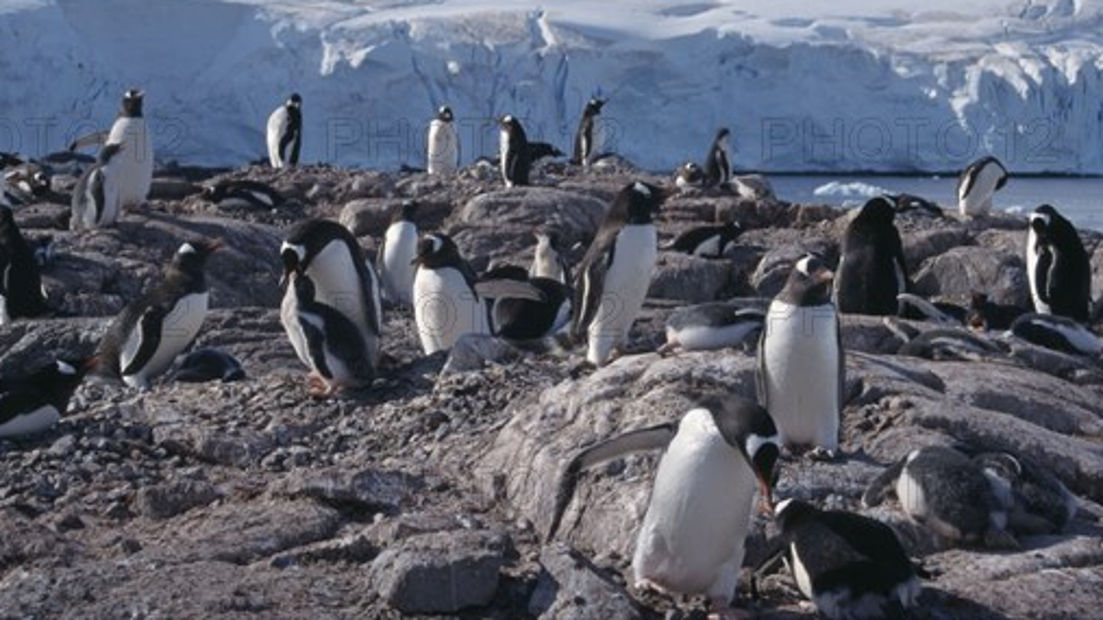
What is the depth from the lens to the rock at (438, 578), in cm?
448.8
